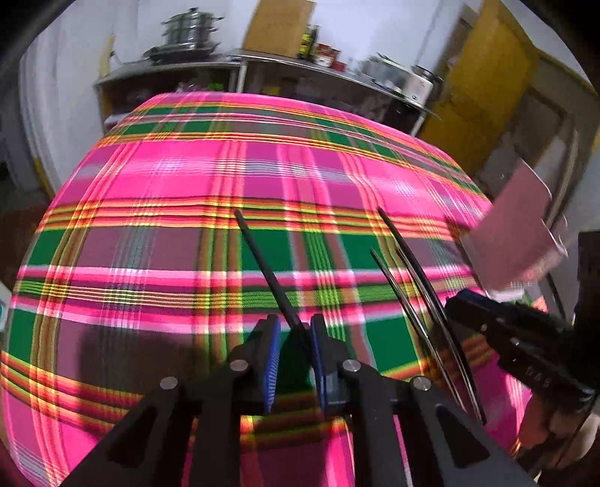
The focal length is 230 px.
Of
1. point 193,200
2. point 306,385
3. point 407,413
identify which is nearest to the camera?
point 407,413

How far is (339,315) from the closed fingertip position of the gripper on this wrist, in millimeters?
30

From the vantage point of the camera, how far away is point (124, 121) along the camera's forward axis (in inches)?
8.75

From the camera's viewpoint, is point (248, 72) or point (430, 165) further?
point (248, 72)

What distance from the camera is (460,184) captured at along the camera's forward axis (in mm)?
373

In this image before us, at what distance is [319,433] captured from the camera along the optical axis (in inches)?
3.88

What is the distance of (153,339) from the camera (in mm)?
103

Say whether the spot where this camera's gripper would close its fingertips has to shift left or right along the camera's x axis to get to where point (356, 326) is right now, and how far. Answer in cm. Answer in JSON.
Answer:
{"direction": "right", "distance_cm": 3.8}

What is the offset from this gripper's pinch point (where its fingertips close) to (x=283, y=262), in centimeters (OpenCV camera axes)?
(-0.9, -3.4, 2.3)

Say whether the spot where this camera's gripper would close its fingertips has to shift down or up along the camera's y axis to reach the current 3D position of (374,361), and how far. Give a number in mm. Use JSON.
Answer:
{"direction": "down", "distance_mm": 28}

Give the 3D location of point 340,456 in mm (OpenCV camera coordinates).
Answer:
(24, 108, 92)

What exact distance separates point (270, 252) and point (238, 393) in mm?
103

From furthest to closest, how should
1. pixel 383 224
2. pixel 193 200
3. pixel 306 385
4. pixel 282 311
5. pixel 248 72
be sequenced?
pixel 248 72 > pixel 383 224 > pixel 193 200 > pixel 282 311 > pixel 306 385

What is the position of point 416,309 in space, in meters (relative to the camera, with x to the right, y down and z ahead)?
(0.093, 0.037, 0.160)

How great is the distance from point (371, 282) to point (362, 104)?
151.5cm

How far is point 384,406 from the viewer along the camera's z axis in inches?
2.24

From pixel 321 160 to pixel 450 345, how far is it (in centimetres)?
22.9

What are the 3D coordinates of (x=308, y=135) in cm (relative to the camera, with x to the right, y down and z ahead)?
(1.5, -17.2, 27.8)

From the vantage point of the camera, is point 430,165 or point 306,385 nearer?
point 306,385

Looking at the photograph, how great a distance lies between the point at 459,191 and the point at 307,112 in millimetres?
314

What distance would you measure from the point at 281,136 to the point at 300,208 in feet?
0.45

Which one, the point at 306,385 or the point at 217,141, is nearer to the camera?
the point at 306,385

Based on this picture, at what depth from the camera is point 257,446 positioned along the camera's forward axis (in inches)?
3.46

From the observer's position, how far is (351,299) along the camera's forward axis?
151 mm

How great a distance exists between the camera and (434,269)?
0.19 metres

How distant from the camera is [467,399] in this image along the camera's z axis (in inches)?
4.84
